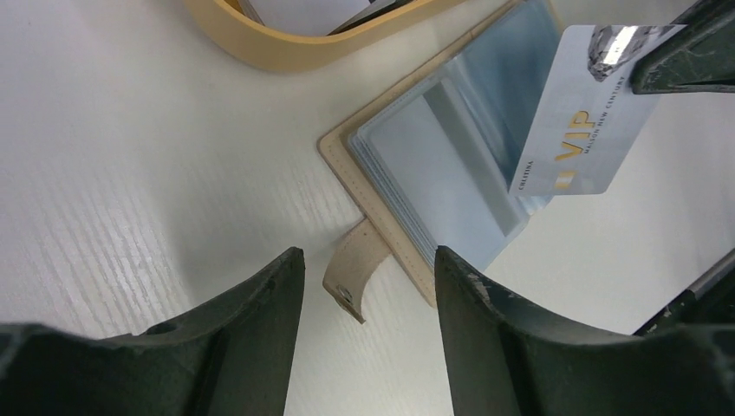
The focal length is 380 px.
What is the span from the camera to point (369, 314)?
17.7cm

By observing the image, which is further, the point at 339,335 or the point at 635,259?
the point at 635,259

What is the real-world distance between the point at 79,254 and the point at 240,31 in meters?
0.095

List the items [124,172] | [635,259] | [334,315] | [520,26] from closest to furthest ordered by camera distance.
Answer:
[124,172]
[334,315]
[520,26]
[635,259]

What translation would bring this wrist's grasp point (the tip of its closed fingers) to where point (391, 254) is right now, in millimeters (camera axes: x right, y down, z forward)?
(10, 3, 31)

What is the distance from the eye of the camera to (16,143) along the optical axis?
122 mm

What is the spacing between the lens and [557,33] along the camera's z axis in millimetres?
213

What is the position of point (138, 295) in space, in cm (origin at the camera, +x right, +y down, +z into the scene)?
(-8.7, 3.2, 13.8)

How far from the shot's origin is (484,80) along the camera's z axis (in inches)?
7.23

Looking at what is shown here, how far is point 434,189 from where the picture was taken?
0.597 ft

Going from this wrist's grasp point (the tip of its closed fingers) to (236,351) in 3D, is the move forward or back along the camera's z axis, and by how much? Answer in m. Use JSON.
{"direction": "back", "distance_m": 0.077}

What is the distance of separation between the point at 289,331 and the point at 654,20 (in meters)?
0.312

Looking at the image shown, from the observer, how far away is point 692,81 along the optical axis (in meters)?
0.150

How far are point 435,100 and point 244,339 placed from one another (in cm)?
13.8

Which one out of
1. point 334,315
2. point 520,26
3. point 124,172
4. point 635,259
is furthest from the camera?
point 635,259

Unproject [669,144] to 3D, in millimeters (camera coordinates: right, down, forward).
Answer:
(215, -47, 269)

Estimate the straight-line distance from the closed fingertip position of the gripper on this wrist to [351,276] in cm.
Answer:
1.5

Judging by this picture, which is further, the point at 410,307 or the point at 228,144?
the point at 410,307

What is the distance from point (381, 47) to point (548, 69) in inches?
3.84

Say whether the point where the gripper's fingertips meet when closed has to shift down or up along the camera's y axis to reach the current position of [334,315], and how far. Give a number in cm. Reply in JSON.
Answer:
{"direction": "down", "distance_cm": 2.9}

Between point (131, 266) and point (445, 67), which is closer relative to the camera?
point (131, 266)

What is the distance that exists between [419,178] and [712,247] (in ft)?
0.922

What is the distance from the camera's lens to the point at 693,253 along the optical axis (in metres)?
0.288

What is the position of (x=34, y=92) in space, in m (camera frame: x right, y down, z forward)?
(-0.113, -0.039, 0.124)

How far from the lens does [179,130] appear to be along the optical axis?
0.141 metres

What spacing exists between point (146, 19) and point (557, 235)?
9.08 inches

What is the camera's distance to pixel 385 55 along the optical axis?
175mm
